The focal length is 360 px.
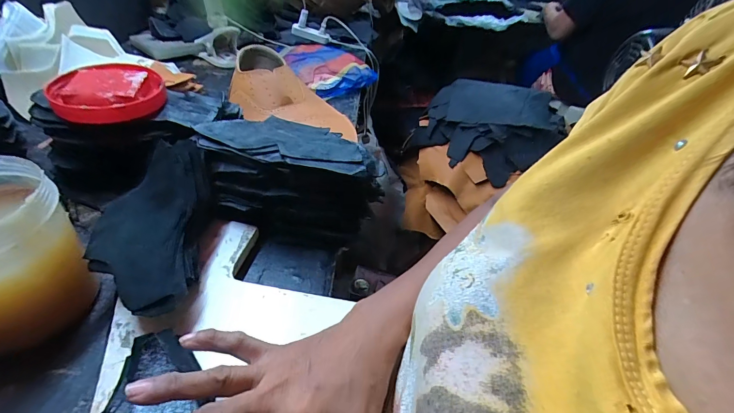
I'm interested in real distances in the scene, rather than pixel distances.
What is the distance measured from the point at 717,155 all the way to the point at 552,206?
65 mm

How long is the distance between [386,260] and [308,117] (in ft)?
2.52

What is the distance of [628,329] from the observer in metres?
0.14

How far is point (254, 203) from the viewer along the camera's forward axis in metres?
0.40

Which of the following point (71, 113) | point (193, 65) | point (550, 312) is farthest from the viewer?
point (193, 65)

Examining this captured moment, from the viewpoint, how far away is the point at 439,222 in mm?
1045

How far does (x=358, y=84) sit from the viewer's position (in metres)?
0.78

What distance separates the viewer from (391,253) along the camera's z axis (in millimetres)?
1301

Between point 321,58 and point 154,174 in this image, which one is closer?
point 154,174

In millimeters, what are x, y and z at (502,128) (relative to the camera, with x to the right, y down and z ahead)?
(366, -211, 965)

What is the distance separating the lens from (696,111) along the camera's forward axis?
6.48 inches

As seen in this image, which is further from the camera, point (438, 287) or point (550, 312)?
point (438, 287)

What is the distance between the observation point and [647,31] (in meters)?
0.48

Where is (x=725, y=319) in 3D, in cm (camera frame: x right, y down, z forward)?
(12.1, 3.8, 12.1)

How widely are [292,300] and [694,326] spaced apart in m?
0.29

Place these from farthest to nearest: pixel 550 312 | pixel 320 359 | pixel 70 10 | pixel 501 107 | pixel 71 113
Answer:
pixel 501 107 > pixel 70 10 > pixel 71 113 > pixel 320 359 > pixel 550 312

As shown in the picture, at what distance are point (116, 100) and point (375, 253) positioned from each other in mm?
955

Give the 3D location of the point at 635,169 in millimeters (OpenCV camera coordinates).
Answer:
(130, -18, 173)

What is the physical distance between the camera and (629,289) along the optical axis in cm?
14.5

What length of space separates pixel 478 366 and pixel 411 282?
0.456 ft

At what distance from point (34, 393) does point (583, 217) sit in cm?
41.9

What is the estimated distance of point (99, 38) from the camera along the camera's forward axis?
70.3 centimetres

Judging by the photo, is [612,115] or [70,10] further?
[70,10]
